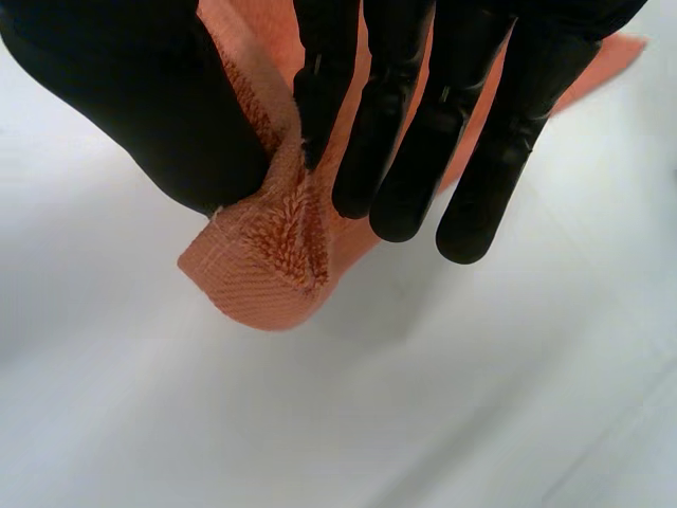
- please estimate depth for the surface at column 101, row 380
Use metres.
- Approximately 0.183 m.
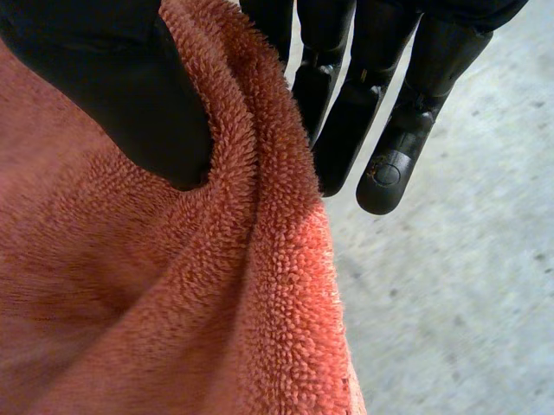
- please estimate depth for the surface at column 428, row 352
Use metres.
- Approximately 0.503 m.
